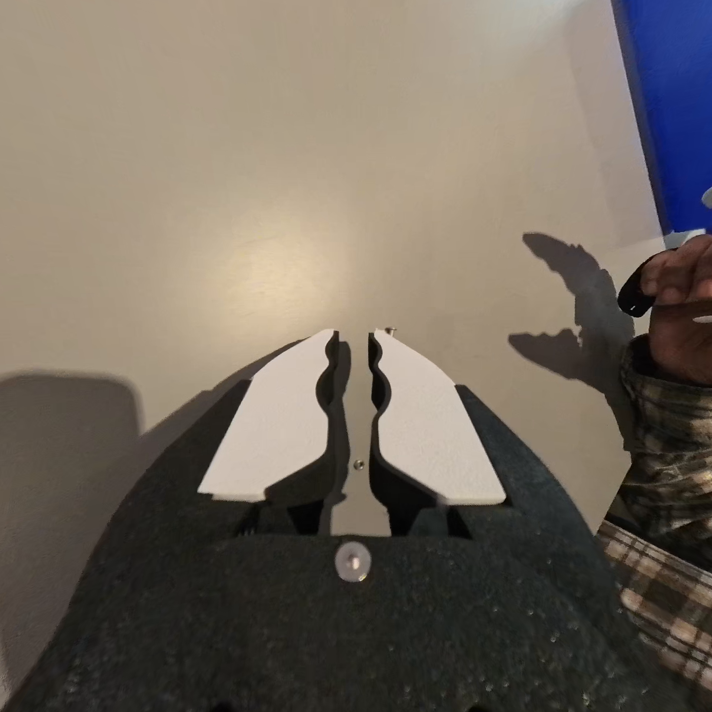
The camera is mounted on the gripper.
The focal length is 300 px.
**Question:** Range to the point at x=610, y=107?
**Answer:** 278 mm

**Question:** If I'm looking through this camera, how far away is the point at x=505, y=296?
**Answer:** 222 mm

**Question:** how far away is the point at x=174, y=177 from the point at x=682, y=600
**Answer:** 519 mm

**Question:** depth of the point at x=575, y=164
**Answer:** 256 mm

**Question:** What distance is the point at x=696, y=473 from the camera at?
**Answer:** 298 mm

